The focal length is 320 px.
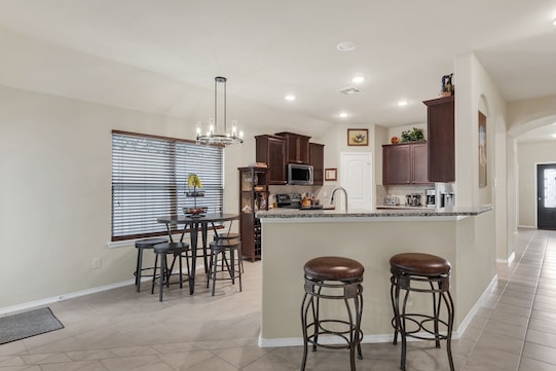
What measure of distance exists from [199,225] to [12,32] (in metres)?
3.12

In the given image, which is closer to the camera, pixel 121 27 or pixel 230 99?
pixel 121 27

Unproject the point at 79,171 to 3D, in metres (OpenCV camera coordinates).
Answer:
(-2.41, -0.18, 4.06)

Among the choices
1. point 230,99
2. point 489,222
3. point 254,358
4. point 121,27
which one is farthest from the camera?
point 230,99

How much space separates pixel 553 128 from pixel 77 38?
9.03 meters

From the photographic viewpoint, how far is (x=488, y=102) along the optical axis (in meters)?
3.87

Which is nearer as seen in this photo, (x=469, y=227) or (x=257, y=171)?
(x=469, y=227)

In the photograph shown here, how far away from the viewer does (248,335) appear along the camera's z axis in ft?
9.23

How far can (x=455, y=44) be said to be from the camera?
10.0 feet

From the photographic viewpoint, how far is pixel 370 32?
2.85 metres

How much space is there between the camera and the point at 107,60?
141 inches

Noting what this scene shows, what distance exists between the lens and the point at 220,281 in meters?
4.53

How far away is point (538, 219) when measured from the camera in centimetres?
914

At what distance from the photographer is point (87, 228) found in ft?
13.6

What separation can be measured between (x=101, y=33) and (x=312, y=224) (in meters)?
2.56

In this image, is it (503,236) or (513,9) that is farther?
(503,236)

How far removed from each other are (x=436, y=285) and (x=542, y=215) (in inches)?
360

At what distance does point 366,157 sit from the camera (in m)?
6.87

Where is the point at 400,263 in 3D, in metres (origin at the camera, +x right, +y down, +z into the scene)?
(0.89, 0.57, 2.27)

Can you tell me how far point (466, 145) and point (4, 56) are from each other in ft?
15.3

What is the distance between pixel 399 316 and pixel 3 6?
3.85 meters

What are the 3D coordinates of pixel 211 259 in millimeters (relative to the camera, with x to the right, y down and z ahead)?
(-906, 1014, 4454)

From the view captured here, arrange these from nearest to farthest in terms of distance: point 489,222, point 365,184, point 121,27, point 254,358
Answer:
point 254,358
point 121,27
point 489,222
point 365,184
